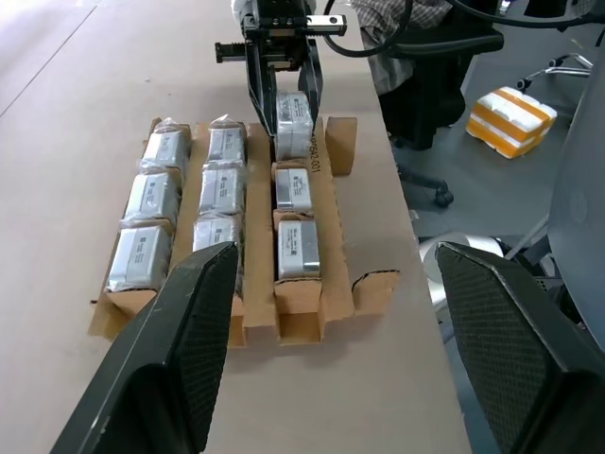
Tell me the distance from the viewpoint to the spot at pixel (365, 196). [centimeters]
28.7 cm.
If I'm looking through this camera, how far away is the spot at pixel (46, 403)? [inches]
7.2 in.
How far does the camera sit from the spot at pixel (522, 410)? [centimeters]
6.4 cm.
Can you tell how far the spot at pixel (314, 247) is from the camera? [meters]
0.204 m.
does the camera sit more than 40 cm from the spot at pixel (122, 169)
No.
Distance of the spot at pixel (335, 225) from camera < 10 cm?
No.
